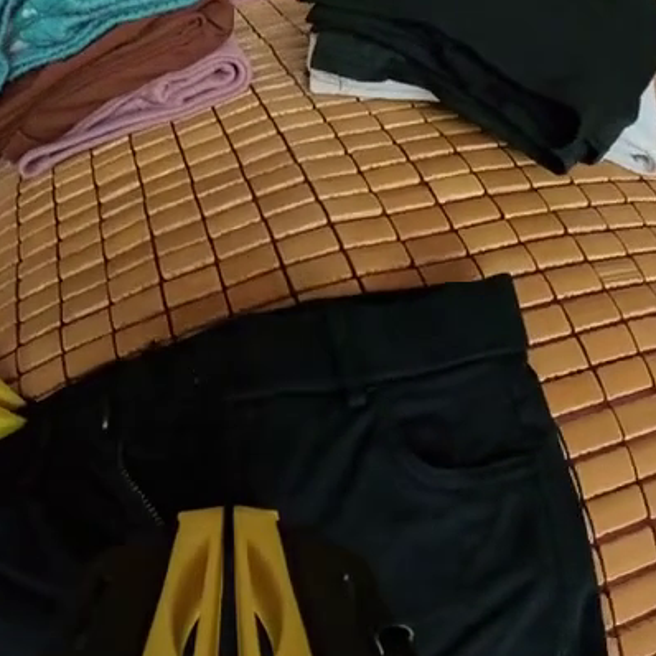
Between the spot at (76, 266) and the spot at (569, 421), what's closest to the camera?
The spot at (569, 421).
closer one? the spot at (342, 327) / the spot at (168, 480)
The spot at (168, 480).
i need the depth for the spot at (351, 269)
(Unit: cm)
30.5 centimeters.
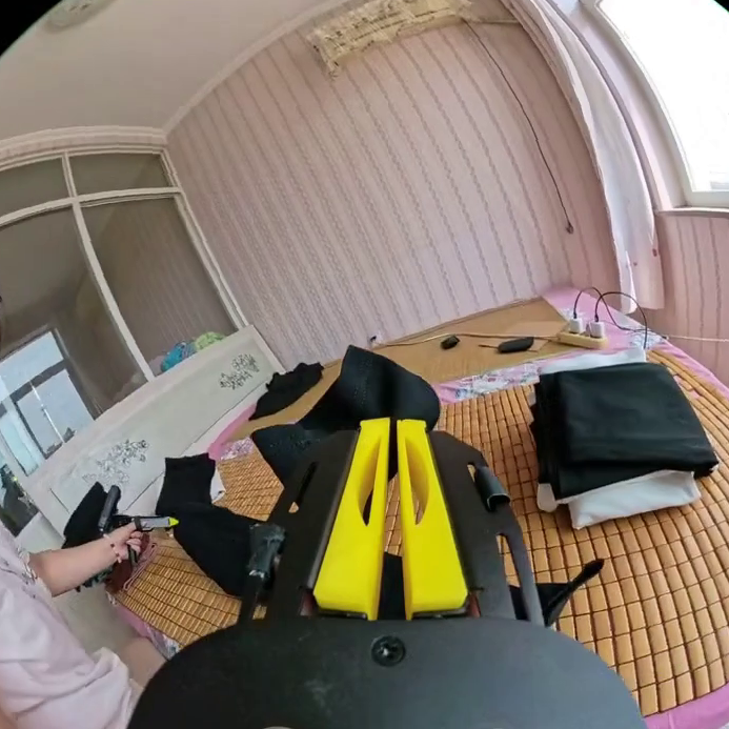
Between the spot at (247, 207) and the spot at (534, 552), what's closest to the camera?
The spot at (534, 552).
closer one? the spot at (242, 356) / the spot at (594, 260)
The spot at (594, 260).
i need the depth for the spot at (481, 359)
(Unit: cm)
115.0 centimeters.
